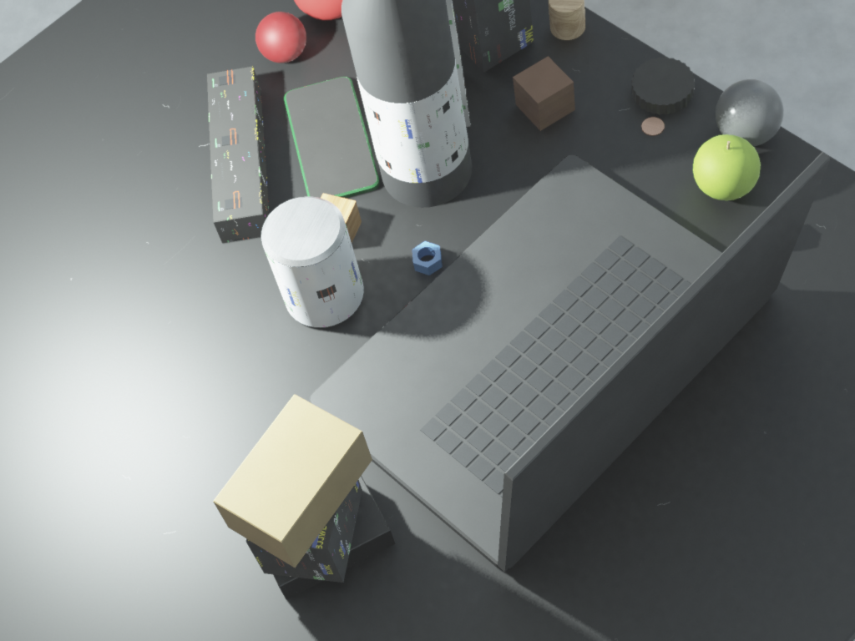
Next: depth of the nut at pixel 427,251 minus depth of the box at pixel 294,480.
Approximately 0.27 m.
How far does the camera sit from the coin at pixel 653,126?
Approximately 1.44 m.
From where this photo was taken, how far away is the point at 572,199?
Approximately 1.40 m.
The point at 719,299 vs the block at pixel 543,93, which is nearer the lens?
The point at 719,299.
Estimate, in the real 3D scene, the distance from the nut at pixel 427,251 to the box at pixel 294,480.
Approximately 0.34 m.
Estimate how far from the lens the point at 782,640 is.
Approximately 1.17 m.
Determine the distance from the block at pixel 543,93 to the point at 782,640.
Approximately 0.56 m.
